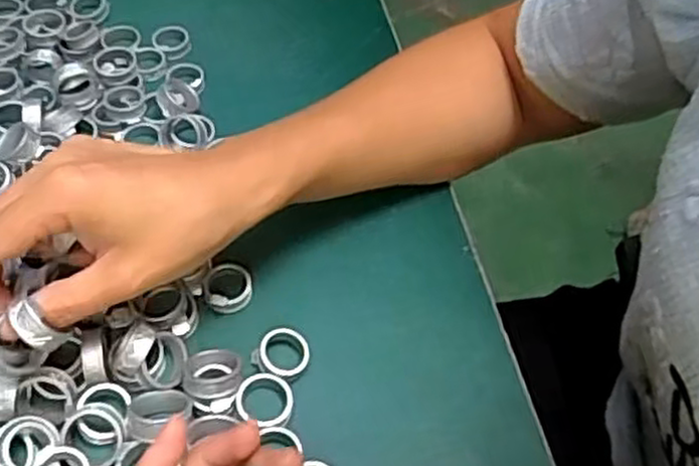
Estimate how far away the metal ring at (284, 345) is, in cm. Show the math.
Edge pixels: (257, 353), (310, 353)
Physical size: about 2.4 cm
Size in the image = 310 - 257 = 53 px
Focal length: about 740 px
Distance from the camera = focal length * physical size / size in the image = 740 * 2.4 / 53 = 33.5 cm
